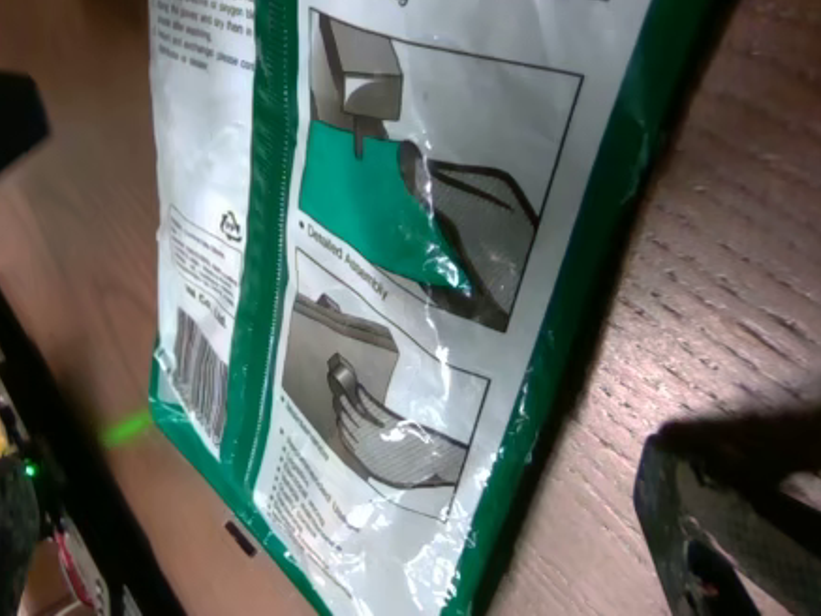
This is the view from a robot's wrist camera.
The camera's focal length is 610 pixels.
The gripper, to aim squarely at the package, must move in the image up.
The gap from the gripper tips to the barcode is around 9cm.
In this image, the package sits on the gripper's right.
